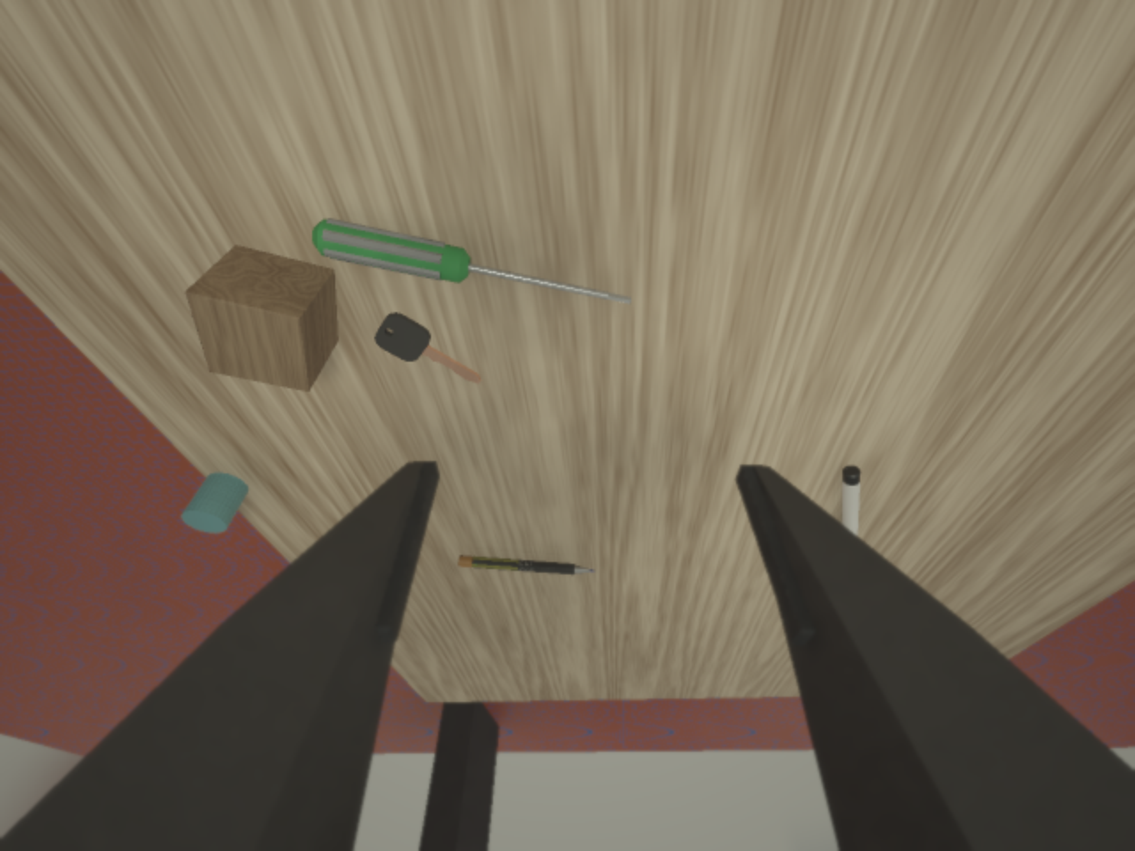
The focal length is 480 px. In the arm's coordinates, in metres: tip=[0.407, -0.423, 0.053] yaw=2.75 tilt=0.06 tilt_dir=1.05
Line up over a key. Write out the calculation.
Key: pixel (415, 344)
Spot straight below the gripper: (581, 215)
Error right in the picture ≈ -0.075 m
Error up in the picture ≈ -0.060 m
Picture right, in the arm's axes = (cos(yaw), sin(yaw)) = (cos(2.75), sin(2.75)) = (-0.924, 0.382)
Picture up, in the arm's axes = (-sin(yaw), cos(yaw)) = (-0.382, -0.924)
Move = error right × picture right + error up × picture up = -0.075 × (-0.924, 0.382) + (-0.060) × (-0.382, -0.924) = (0.092, 0.027) m
Target = tip + move = (0.407, -0.423) + (0.092, 0.027) = (0.499, -0.396) m
Distance to move = √(0.092² + 0.027²) = 0.096 m
Lined up before the move (within 0.02 m)? 0.096 ≥ 0.02, so no
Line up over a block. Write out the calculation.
Block: pixel (266, 318)
Spot straight below the gripper: (581, 215)
Error right in the picture ≈ -0.112 m
Error up in the picture ≈ -0.024 m
Picture right, in the arm's axes = (cos(yaw), sin(yaw)) = (cos(2.75), sin(2.75)) = (-0.924, 0.382)
Picture up, in the arm's axes = (-sin(yaw), cos(yaw)) = (-0.382, -0.924)
Move = error right × picture right + error up × picture up = -0.112 × (-0.924, 0.382) + (-0.024) × (-0.382, -0.924) = (0.113, -0.021) m
Target = tip + move = (0.407, -0.423) + (0.113, -0.021) = (0.520, -0.444) m
Distance to move = √(0.113² + (-0.021)²) = 0.115 m
Lined up before the move (within 0.02 m)? 0.115 ≥ 0.02, so no
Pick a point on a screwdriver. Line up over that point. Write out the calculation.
Screwdriver: pixel (419, 256)
Spot straight below the gripper: (581, 215)
Error right in the picture ≈ -0.060 m
Error up in the picture ≈ -0.011 m
Picture right, in the arm's axes = (cos(yaw), sin(yaw)) = (cos(2.75), sin(2.75)) = (-0.924, 0.382)
Picture up, in the arm's axes = (-sin(yaw), cos(yaw)) = (-0.382, -0.924)
Move = error right × picture right + error up × picture up = -0.060 × (-0.924, 0.382) + (-0.011) × (-0.382, -0.924) = (0.060, -0.013) m
Target = tip + move = (0.407, -0.423) + (0.060, -0.013) = (0.467, -0.436) m
Distance to move = √(0.060² + (-0.013)²) = 0.061 m
Lined up before the move (within 0.02 m)? 0.061 ≥ 0.02, so no
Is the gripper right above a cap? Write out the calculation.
Cap: pixel (215, 502)
Spot straight below the gripper: (581, 215)
Error right in the picture ≈ -0.210 m
Error up in the picture ≈ -0.164 m
Picture right, in the arm's axes = (cos(yaw), sin(yaw)) = (cos(2.75), sin(2.75)) = (-0.924, 0.382)
Picture up, in the arm's axes = (-sin(yaw), cos(yaw)) = (-0.382, -0.924)
Move = error right × picture right + error up × picture up = -0.210 × (-0.924, 0.382) + (-0.164) × (-0.382, -0.924) = (0.257, 0.071) m
Target = tip + move = (0.407, -0.423) + (0.257, 0.071) = (0.664, -0.352) m
Distance to move = √(0.257² + 0.071²) = 0.267 m
Lined up (within 0.02 m)? 0.267 ≥ 0.02, so no
